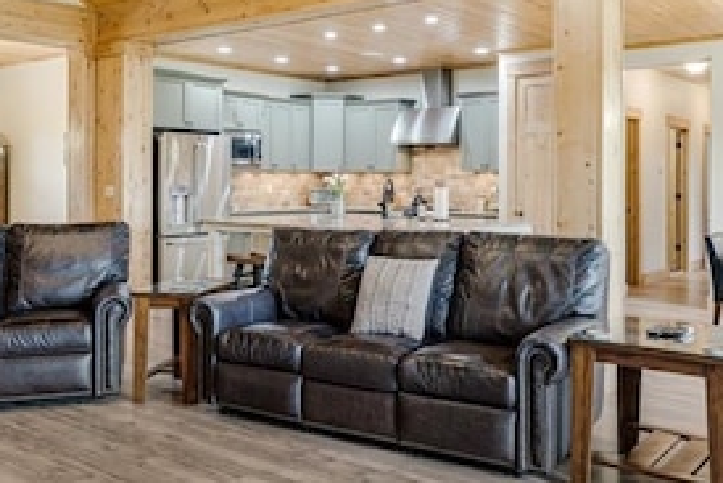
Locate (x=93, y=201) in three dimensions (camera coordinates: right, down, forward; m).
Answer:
(-2.56, -0.40, 7.76)

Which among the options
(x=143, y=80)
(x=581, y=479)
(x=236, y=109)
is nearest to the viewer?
(x=581, y=479)

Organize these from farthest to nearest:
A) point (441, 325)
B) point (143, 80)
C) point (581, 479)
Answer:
point (143, 80) > point (441, 325) > point (581, 479)

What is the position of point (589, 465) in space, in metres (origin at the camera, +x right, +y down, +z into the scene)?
(0.94, 0.91, 3.40)

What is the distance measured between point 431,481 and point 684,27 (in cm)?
602

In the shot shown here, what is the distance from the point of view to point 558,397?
3544 mm

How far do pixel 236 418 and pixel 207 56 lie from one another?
5.92 meters

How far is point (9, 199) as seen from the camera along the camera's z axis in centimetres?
1088

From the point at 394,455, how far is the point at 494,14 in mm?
4517

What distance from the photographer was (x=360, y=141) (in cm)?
1052

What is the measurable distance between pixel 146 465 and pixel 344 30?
5001mm

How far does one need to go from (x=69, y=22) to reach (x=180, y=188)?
2.02m

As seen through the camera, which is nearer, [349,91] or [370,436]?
[370,436]

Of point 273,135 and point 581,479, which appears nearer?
point 581,479

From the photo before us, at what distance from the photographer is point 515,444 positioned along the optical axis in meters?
3.49

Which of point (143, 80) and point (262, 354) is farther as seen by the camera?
point (143, 80)

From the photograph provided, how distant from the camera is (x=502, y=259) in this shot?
4.02 meters

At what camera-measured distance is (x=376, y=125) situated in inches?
411

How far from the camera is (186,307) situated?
4.67 meters

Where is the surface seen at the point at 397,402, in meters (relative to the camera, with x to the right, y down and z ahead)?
(0.16, 0.72, 3.78)

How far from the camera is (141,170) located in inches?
299

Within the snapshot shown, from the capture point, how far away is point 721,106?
829 centimetres

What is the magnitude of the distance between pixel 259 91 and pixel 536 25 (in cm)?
404
